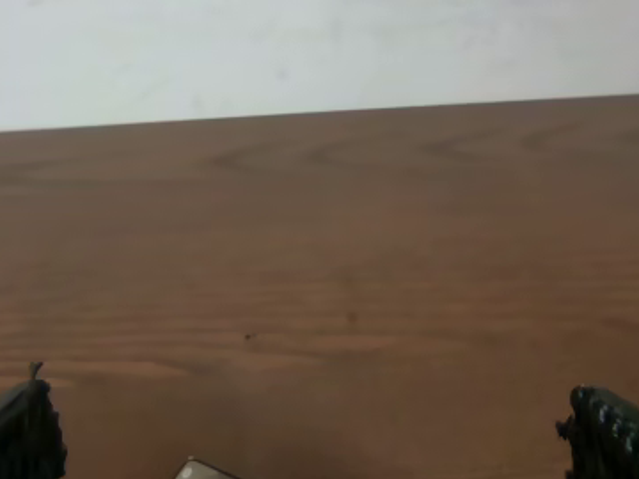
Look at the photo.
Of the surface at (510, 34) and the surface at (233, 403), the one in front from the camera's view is the surface at (233, 403).
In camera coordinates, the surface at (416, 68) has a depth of 23.7 in.
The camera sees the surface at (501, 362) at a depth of 12.6 in.
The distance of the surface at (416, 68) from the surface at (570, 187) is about 8.5 in.
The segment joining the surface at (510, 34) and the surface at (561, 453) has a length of 18.0 in.
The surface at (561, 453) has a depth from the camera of 10.7 in.
